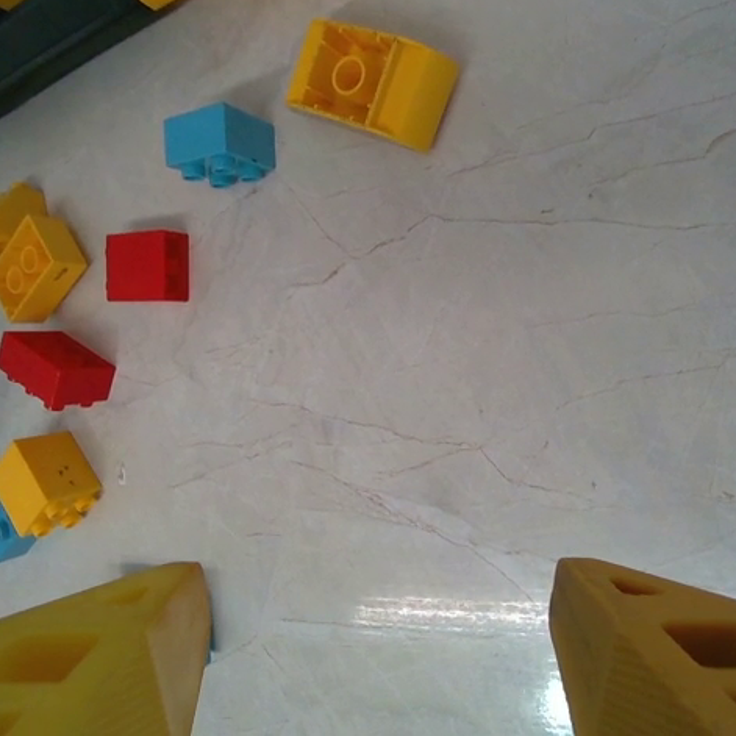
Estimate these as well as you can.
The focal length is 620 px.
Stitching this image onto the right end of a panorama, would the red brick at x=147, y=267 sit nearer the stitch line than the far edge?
yes
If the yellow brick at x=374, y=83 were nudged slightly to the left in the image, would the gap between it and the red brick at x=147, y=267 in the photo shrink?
yes
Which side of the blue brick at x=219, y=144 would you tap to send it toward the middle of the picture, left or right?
left
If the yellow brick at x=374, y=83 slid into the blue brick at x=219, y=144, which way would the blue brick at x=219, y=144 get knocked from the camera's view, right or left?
left
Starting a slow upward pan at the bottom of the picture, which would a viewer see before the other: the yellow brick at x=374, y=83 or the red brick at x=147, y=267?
the red brick
